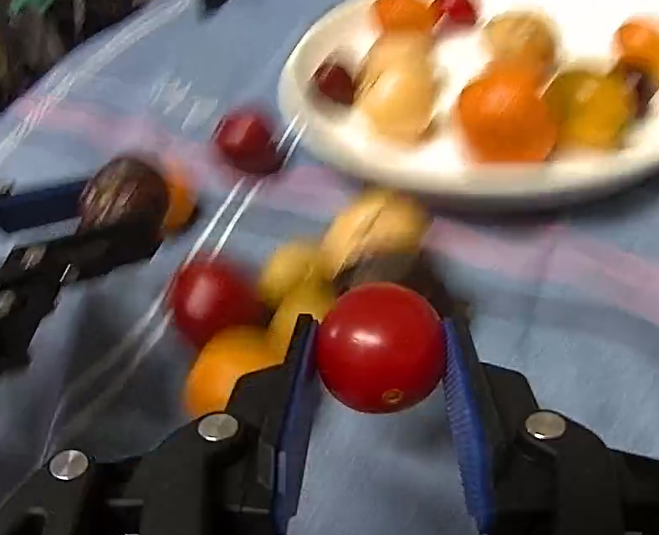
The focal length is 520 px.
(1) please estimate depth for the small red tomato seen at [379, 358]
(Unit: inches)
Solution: Approx. 4.3 inches.
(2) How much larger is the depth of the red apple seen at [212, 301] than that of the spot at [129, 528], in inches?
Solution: Approx. 4.5 inches.
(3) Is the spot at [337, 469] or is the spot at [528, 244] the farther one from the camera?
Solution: The spot at [528, 244].
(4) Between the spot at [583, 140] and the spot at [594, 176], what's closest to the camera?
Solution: The spot at [594, 176].
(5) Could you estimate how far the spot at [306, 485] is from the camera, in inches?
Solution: Approx. 6.5 inches.
